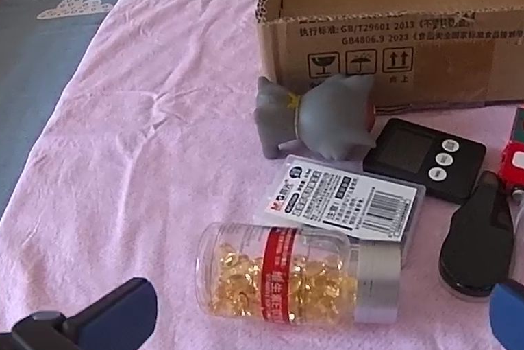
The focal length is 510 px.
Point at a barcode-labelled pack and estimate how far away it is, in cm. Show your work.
Location: (313, 194)
Opposite edges: (273, 187), (414, 221)
Size in pixels = √((414 − 273)² + (221 − 187)²) = 145 px
Real size ≈ 8.3 cm
Depth = focal length × real size / size in pixels = 510 × 8.3 / 145 = 29.2 cm
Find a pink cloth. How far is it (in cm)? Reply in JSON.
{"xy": [145, 151], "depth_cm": 34.0}
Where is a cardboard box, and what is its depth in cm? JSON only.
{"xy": [438, 27], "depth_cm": 31.3}
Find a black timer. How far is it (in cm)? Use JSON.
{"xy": [438, 160], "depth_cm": 31.2}
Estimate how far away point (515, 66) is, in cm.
33.6
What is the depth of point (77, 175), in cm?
32.6
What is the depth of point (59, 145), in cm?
34.7
